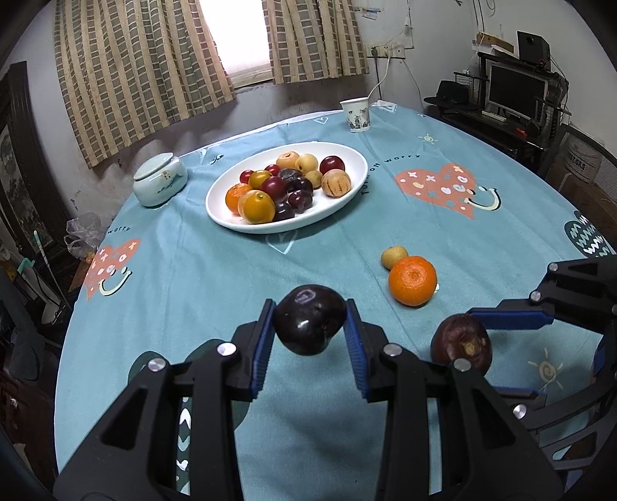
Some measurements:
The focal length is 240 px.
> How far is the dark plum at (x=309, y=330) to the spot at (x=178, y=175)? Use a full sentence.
Measured point to point, the dark plum at (x=309, y=330) and the spot at (x=178, y=175) are 18.9 inches apart.
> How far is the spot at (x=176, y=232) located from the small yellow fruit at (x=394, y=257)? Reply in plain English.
Straight-line distance, the spot at (x=176, y=232) to the small yellow fruit at (x=394, y=257): 12.7 inches.
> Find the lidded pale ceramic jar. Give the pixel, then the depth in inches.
(x=160, y=184), 16.2 inches
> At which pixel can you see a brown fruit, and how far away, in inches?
(x=461, y=344), 3.9 inches
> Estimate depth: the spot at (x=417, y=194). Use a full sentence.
From the lens, the spot at (x=417, y=194) is about 12.2 inches away.
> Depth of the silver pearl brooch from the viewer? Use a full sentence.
No silver pearl brooch in view, so I can't say.
